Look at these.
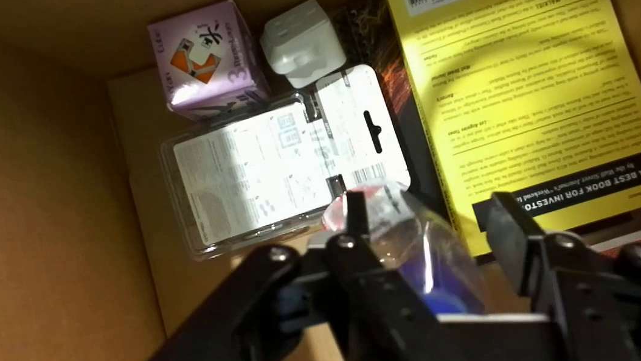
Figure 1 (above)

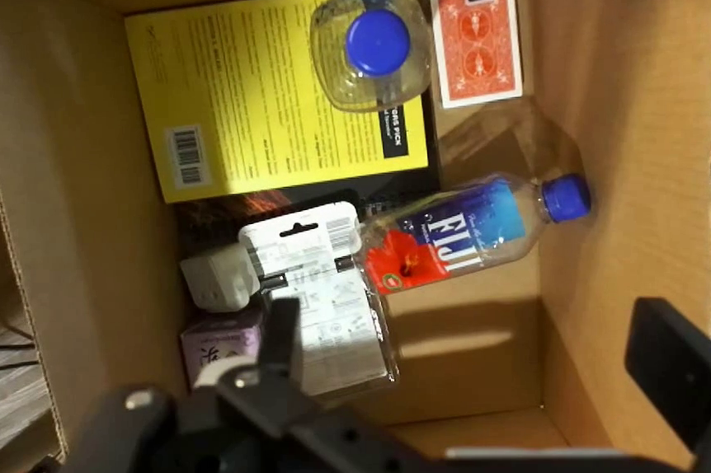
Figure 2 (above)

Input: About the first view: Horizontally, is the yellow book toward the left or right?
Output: right
